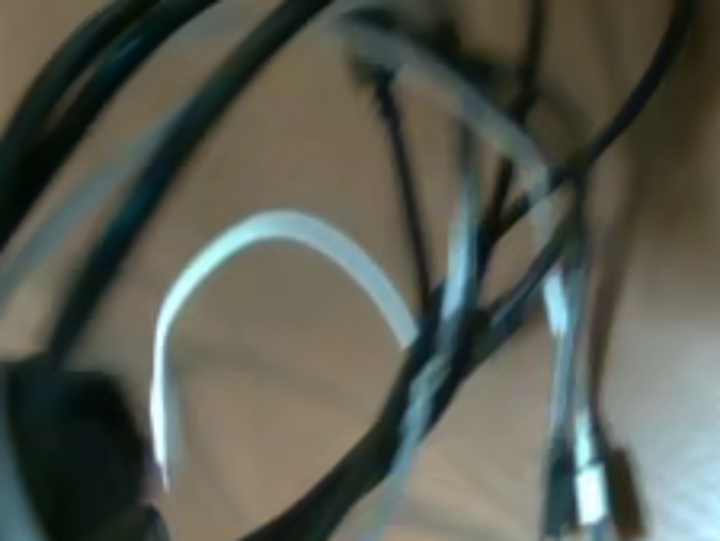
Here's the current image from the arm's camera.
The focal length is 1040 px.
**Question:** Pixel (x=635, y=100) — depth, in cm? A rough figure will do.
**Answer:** 27 cm.

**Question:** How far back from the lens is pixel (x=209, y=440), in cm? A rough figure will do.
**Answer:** 43 cm.

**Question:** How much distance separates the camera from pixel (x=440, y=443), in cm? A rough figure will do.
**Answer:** 33 cm.

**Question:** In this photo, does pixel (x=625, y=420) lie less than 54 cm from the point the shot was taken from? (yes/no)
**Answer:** Yes.

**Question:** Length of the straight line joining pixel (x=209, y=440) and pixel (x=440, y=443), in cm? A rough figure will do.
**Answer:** 13 cm.

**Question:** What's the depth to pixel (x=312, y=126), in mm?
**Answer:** 365 mm.

